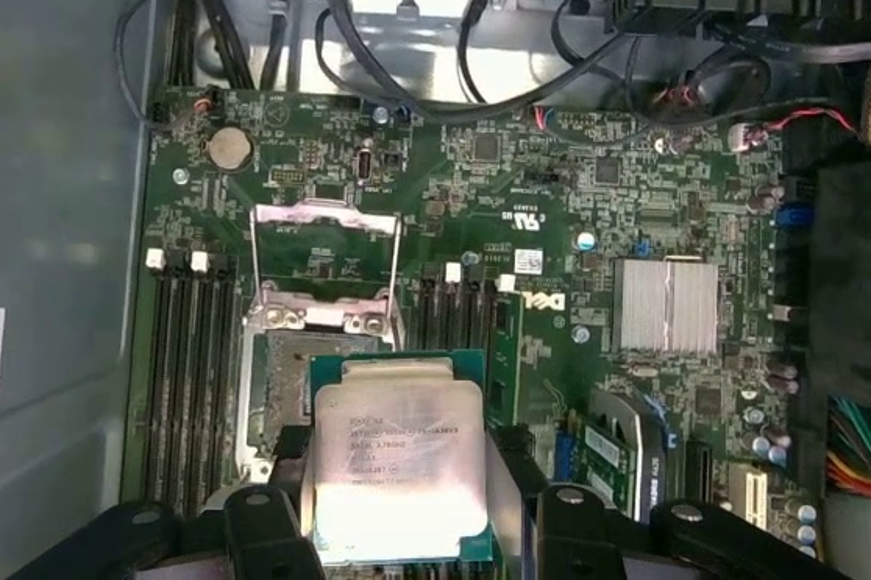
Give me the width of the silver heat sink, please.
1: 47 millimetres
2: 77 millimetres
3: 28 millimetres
1: 47 millimetres
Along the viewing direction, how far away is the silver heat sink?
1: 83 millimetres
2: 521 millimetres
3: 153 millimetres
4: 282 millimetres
4: 282 millimetres
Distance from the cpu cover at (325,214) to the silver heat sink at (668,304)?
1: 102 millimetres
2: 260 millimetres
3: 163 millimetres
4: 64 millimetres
3: 163 millimetres
